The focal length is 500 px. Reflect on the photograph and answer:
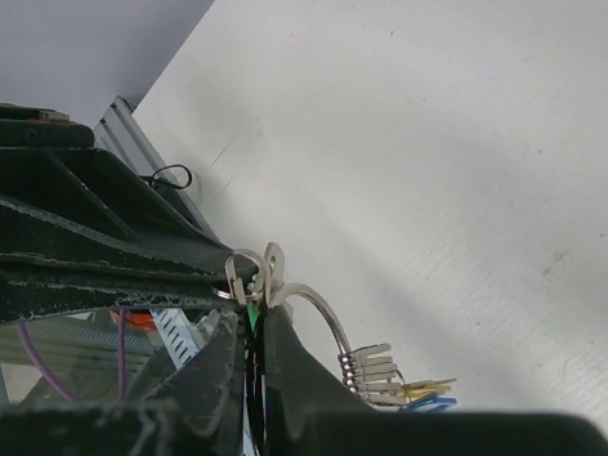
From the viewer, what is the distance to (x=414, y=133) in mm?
453

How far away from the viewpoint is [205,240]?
0.524ft

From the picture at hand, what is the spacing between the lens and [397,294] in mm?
415

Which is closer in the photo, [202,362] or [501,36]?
[202,362]

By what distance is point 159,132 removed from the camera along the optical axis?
0.669 m

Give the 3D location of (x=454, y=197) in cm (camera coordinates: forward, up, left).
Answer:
(41.5, 2.4, -12.0)

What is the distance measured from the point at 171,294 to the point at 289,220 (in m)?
0.359

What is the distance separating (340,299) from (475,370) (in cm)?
12.6

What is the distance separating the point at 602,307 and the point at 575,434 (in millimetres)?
351

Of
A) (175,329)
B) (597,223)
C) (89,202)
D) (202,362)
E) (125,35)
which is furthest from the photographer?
(125,35)

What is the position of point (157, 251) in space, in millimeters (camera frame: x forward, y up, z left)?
(141, -7, 42)

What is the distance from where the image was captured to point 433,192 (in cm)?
42.6

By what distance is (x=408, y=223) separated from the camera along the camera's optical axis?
429 millimetres

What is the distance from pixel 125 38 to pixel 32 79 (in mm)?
141

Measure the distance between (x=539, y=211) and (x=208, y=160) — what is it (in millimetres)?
364

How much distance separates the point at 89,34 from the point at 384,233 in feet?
1.678

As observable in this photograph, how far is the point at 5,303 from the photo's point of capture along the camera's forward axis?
5.06 inches

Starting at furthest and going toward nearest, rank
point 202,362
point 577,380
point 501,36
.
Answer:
point 501,36, point 577,380, point 202,362

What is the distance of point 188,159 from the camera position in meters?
0.616

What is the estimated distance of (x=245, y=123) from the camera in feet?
1.897

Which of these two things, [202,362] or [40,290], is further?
[40,290]

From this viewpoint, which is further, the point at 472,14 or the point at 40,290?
the point at 472,14

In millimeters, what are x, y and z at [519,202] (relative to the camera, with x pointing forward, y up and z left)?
(386, 18, -159)
